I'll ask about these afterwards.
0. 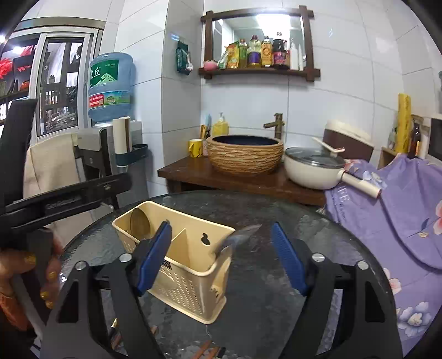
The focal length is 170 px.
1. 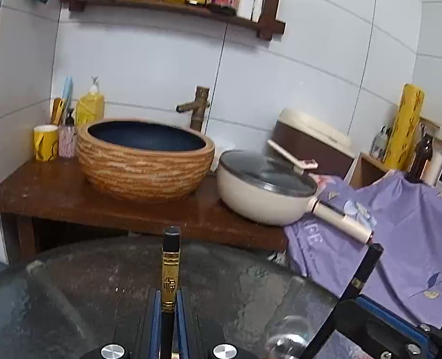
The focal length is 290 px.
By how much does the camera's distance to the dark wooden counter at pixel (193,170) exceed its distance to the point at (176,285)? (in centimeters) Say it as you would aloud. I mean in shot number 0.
Sixty-eight centimetres
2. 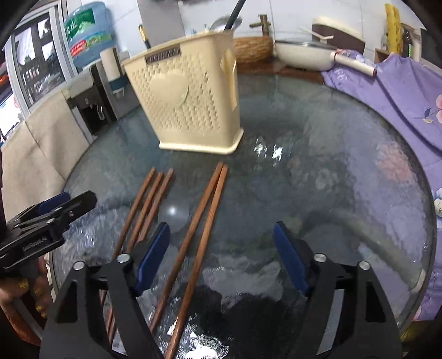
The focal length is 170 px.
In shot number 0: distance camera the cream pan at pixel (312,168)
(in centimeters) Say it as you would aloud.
Fifty-six centimetres
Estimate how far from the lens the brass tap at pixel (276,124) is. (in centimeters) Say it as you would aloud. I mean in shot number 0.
Eighty-eight centimetres
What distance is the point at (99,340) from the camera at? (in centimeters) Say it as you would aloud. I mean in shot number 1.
Thirty-two centimetres
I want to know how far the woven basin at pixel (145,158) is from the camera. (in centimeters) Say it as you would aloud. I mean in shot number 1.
Sixty-three centimetres
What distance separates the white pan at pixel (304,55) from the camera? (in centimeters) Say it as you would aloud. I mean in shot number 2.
Forty-six centimetres
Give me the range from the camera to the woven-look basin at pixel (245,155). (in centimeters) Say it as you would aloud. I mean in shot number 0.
Sixty-eight centimetres
